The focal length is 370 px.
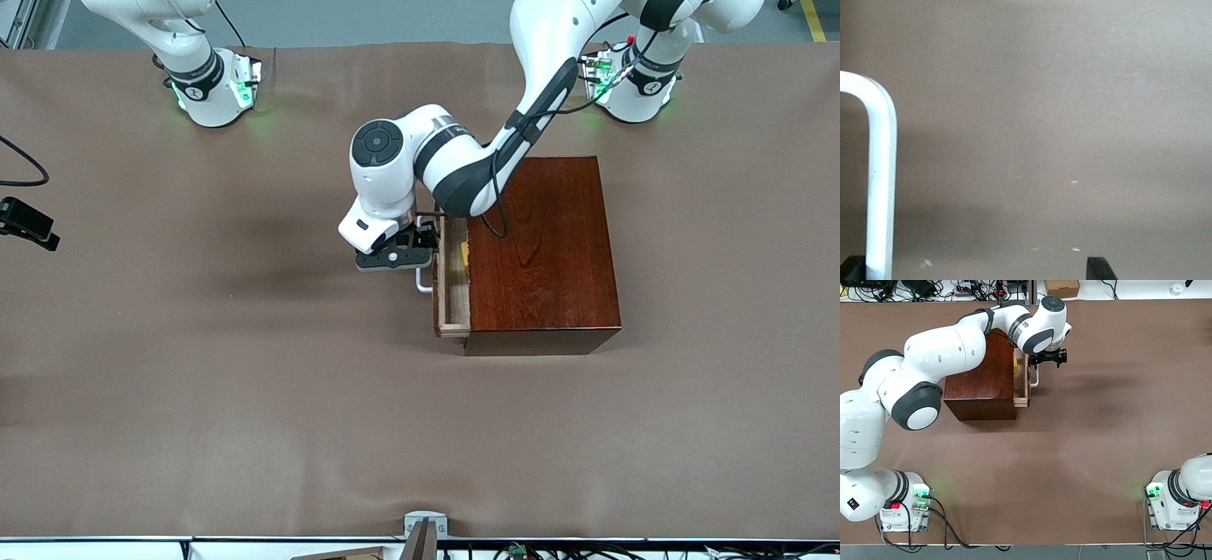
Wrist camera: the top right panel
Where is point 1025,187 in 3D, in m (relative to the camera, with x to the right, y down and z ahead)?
(-0.001, 0.038, 0.289)

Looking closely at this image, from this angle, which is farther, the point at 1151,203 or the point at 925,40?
the point at 1151,203

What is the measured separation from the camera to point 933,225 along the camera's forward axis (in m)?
0.288

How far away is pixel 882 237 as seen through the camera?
134 millimetres

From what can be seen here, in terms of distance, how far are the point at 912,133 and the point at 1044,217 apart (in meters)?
0.123

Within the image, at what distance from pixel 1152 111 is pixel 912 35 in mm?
192

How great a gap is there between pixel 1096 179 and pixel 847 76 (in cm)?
20.8

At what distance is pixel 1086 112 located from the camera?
285 millimetres

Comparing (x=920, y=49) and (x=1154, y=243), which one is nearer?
(x=920, y=49)

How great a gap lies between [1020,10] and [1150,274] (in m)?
0.232

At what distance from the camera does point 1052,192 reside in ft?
0.952

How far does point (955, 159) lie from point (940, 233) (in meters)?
0.061

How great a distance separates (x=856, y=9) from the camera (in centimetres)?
26.8

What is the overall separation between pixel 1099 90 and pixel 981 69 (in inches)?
3.60

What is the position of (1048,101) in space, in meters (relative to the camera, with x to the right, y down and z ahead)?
(0.017, -0.029, 0.283)

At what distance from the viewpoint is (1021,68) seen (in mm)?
279

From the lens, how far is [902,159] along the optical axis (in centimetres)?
28.2

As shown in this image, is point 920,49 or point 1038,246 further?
point 1038,246

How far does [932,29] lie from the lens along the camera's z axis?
273 millimetres

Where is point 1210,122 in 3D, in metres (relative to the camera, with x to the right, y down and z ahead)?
(0.142, -0.013, 0.291)

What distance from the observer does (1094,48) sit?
0.281 meters
